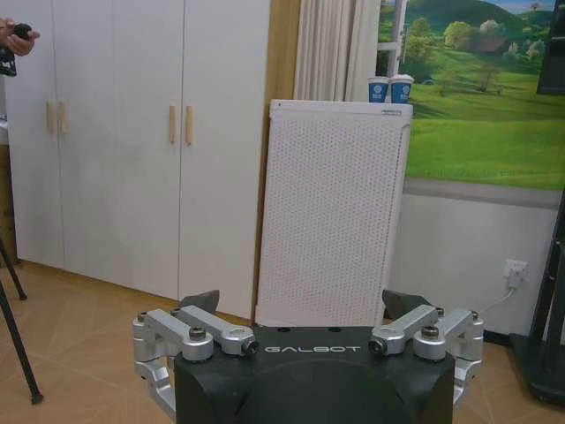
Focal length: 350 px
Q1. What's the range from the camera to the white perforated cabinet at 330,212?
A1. ~1.42 meters

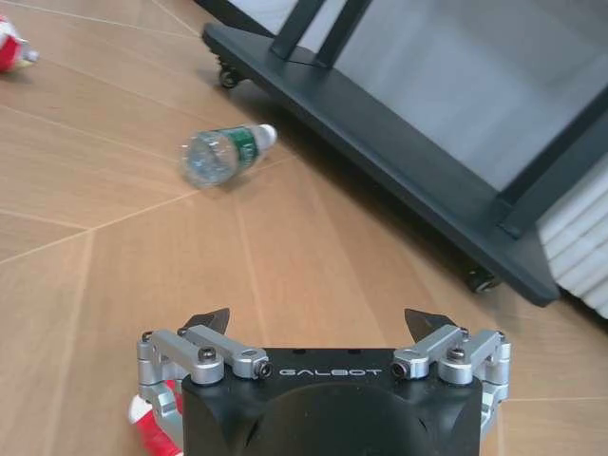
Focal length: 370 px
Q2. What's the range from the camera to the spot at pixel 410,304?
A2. ~0.47 meters

